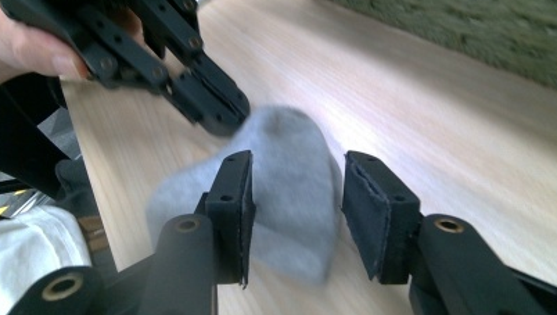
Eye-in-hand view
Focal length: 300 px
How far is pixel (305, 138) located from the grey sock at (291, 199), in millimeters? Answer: 35 millimeters.
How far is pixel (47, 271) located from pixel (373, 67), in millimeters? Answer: 261 millimeters.
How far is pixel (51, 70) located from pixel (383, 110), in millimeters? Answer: 162 millimeters.
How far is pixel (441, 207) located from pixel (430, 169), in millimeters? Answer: 16 millimeters.
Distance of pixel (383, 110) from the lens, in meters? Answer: 0.15 meters.
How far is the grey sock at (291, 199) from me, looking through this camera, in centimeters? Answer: 12 centimeters.
